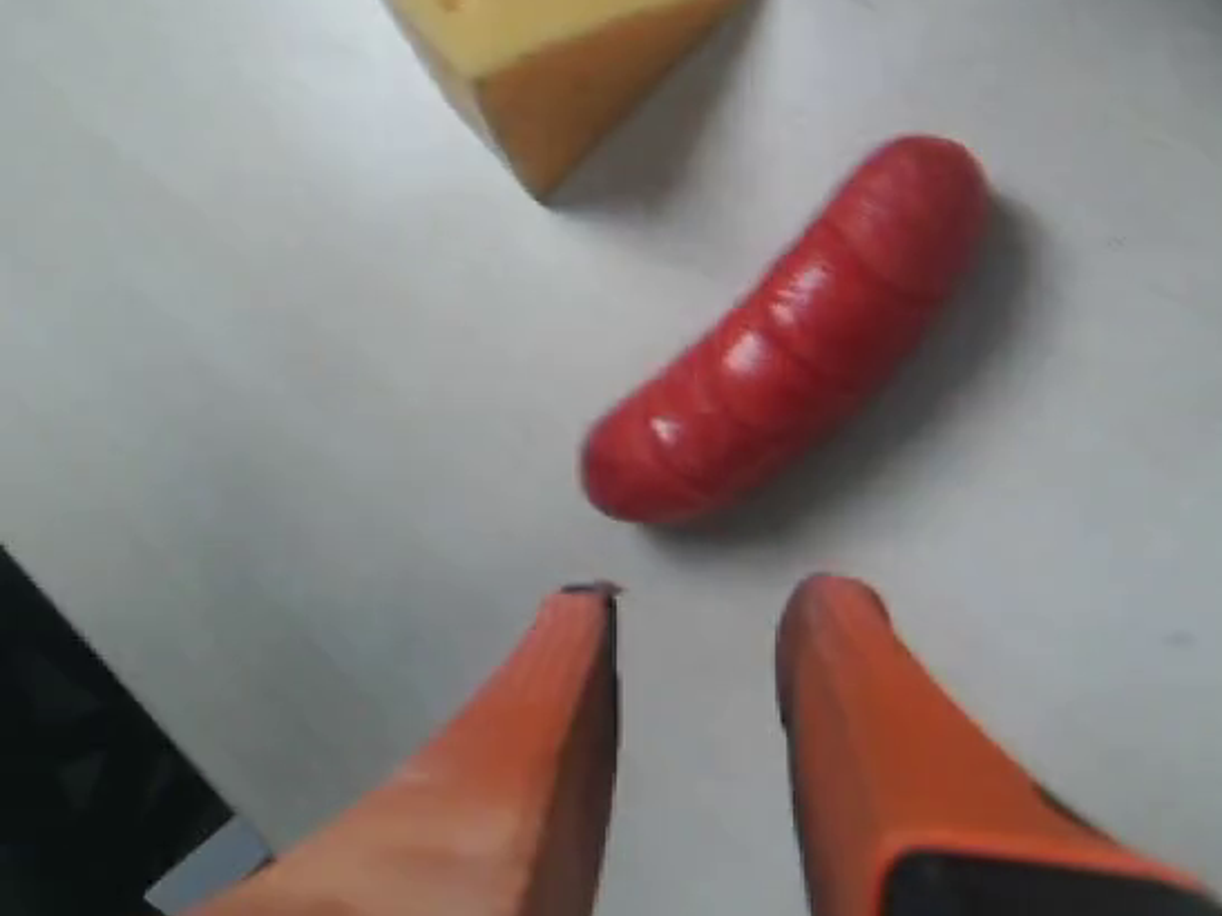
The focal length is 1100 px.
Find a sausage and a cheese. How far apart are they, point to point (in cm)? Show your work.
Sausage: at (794, 327), depth ≈ 18.6 cm
Cheese: at (561, 14), depth ≈ 19.9 cm
Gap across the image ≈ 7.0 cm
Depth gap = 19.9 - 18.6 = 1.3 cm
Distance = sqrt(gap across the image^2 + depth gap^2) = sqrt(7.0^2 + 1.3^2) = 7.1 cm
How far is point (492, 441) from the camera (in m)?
0.23
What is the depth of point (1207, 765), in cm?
18.6
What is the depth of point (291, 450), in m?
0.25
